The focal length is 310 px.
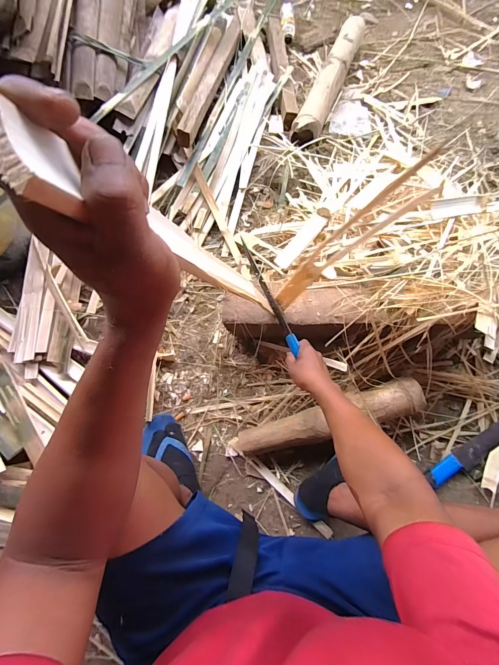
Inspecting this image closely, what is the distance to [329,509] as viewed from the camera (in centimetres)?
62.3

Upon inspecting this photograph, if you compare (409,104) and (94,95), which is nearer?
(94,95)

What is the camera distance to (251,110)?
1.03 m

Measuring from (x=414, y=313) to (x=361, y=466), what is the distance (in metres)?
0.38

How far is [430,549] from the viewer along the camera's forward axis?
0.26 meters

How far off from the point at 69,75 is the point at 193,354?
2.786 feet

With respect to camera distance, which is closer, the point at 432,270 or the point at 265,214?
the point at 432,270

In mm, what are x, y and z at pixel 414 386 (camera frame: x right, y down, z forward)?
(374, 122, 700)

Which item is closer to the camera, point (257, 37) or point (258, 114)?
point (258, 114)

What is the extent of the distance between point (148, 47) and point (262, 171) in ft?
1.86

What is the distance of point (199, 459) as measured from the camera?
0.76 m

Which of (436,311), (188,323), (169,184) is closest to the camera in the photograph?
(436,311)

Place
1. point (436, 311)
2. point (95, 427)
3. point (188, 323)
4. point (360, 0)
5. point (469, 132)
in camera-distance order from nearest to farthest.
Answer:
point (95, 427) < point (436, 311) < point (188, 323) < point (469, 132) < point (360, 0)

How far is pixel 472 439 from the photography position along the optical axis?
0.75 m

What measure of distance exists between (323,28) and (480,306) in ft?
4.71

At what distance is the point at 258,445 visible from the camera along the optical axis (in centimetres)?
70.6

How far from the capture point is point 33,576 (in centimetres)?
22.2

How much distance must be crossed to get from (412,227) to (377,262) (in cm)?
13.8

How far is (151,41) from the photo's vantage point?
3.385ft

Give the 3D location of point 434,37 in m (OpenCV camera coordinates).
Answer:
(0.779, -1.246, 1.308)

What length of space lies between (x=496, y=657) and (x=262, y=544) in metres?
0.40

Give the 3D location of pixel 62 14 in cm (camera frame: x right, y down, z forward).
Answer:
(-51.6, -87.5, 85.3)

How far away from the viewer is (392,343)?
67.3 centimetres
